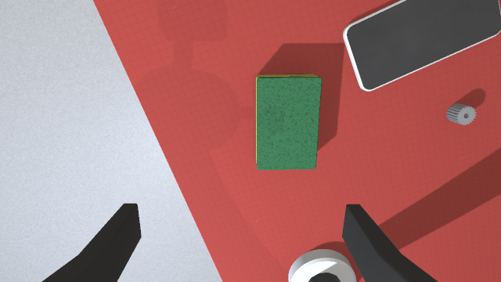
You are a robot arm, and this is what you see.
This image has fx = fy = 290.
Reaching the phone at (416, 36) means the fingers travel 0.182 m to the right, 0.078 m up and 0.214 m forward.
Along where the gripper points, the separation between its tips and the gear at (461, 113) is 0.204 m.
Along the tool axis, the sponge at (287, 121) sits beyond the tool tip by 0.189 m.
The off-center distance of the gear at (461, 113) from the gripper centerline is 0.241 m to the right.
The off-center distance of the sponge at (287, 121) from the gripper centerline is 0.046 m to the right.
In gripper coordinates, the offset from the fingertips to the surface at (310, 63) is 0.074 m to the right, 0.051 m up and 0.222 m forward.
For a straight-on approach to the surface at (218, 45), shift the end effector 0.027 m to the left and 0.070 m up.
